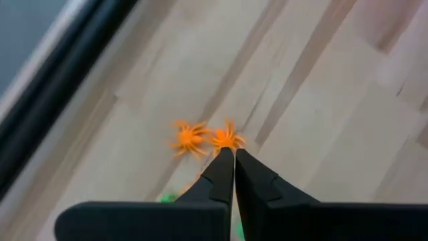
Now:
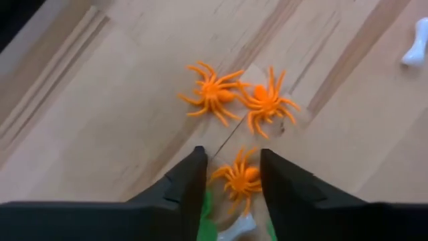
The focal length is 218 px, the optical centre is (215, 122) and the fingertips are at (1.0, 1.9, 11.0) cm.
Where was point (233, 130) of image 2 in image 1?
[205, 162]
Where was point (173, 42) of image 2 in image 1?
[160, 109]
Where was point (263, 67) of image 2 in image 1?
[222, 116]
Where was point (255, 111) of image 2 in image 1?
[218, 147]
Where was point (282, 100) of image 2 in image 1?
[236, 138]
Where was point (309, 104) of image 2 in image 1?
[256, 137]
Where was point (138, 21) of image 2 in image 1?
[135, 97]
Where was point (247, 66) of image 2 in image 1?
[210, 117]
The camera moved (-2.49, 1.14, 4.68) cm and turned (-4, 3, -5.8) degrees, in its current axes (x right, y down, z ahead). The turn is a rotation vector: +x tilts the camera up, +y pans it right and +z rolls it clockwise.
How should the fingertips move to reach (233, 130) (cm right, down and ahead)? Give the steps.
In image 1: (205, 162)
Lens distortion: small
Corrected for the turn = (205, 162) rotated by (4, -3, 5.8) degrees = (190, 145)
Shift in x = 190 - 233 = -43 px
Pixels from centre = 190 - 215 = -25 px
Depth = (focal length × move right - pixels from centre × move ahead) / shift = (218 × (-2.49) - (-25) × 4.68) / (-43) = (-542.82 - (-117)) / (-43) = -425.82 / (-43) = 9.9 cm
Right of the camera = (x - centre x) × depth / focal length = (233 - 215) × 9.9 / 218 = 0.8 cm
Down from the camera = (y - centre y) × depth / focal length = (130 - 122) × 9.9 / 218 = 0.4 cm
Offset = (right, down, depth) - fingertips = (0.8, 0.4, 9.9) - (1.0, 1.9, 11.0) = (-0.2, -1.5, -1.1) cm
Is that point where the fingertips would close? maybe
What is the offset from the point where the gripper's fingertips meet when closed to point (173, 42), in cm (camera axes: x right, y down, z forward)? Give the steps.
In image 1: (160, 109)
Lens distortion: small
Corrected for the turn = (160, 109) rotated by (4, -3, 5.8) degrees = (150, 87)
Shift in y = 87 - 42 = 45 px
Pixels from centre = 87 - 122 = -35 px
Depth = (focal length × move down - pixels from centre × move ahead) / shift = (218 × 1.14 - (-35) × 4.68) / 45 = (248.52 - (-163.8)) / 45 = 412.32 / 45 = 9.2 cm
Right of the camera = (x - centre x) × depth / focal length = (173 - 215) × 9.2 / 218 = -1.8 cm
Down from the camera = (y - centre y) × depth / focal length = (42 - 122) × 9.2 / 218 = -3.4 cm
Offset = (right, down, depth) - fingertips = (-1.8, -3.4, 9.2) - (1.0, 1.9, 11.0) = (-2.8, -5.3, -1.8) cm
Is that point where the fingertips would close? no
